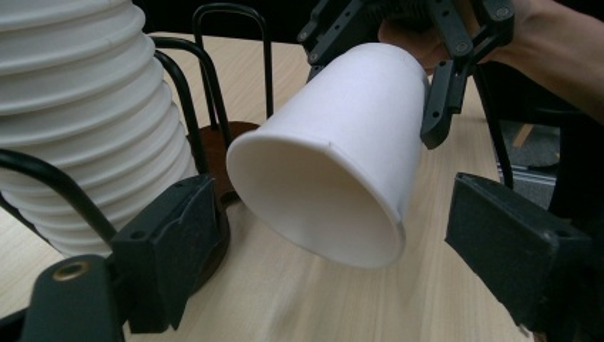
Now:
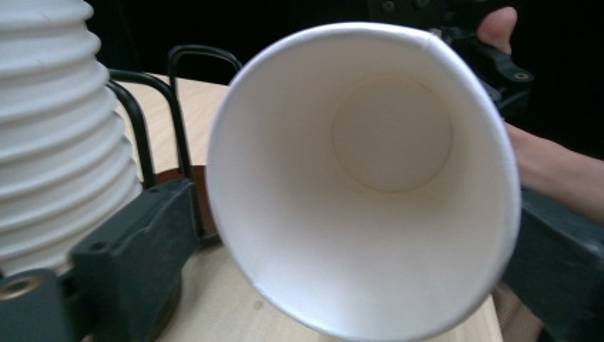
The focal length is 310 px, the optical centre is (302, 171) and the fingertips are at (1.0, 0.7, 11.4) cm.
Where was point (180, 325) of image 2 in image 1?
[233, 260]
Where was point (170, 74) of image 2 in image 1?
[195, 33]
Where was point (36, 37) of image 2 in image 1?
[102, 19]
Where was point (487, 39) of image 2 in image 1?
out of view
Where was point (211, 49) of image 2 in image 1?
[233, 6]
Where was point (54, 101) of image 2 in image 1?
[121, 75]
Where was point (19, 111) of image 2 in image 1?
[97, 86]
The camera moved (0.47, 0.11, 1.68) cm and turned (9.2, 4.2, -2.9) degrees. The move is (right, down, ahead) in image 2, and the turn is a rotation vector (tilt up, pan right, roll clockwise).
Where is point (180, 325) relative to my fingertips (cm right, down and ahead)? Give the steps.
In image 1: (233, 260)
Lens distortion: small, but the point shifts too little to triangulate reliably
Depth by eye ≈ 18.4 cm
Right of the camera = (x - centre x) · depth / focal length = (180 - 302) · 18.4 / 310 = -7.2 cm
Down from the camera = (y - centre y) · depth / focal length = (325 - 171) · 18.4 / 310 = 9.1 cm
Offset = (right, down, depth) - fingertips = (-7.2, 9.1, 18.4) - (1.0, 0.7, 11.4) = (-8.2, 8.4, 7.0) cm
Between the fingers? no
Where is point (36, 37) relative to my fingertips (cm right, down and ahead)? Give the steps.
In image 1: (102, 19)
Lens distortion: small
Corrected for the turn = (102, 19) rotated by (-9.2, -4.2, 2.9) degrees = (90, 61)
Disparity in x = 90 - 36 = 54 px
Pixels from centre = 90 - 302 = -212 px
Depth = (focal length · move right - pixels from centre · move ahead) / disparity = (310 · 0.47 - (-212) · 1.68) / 54 = (145.7 - (-356.16)) / 54 = 501.86 / 54 = 9.3 cm
Right of the camera = (x - centre x) · depth / focal length = (36 - 302) · 9.3 / 310 = -8.0 cm
Down from the camera = (y - centre y) · depth / focal length = (37 - 171) · 9.3 / 310 = -4.0 cm
Offset = (right, down, depth) - fingertips = (-8.0, -4.0, 9.3) - (1.0, 0.7, 11.4) = (-9.0, -4.7, -2.1) cm
Between the fingers? no
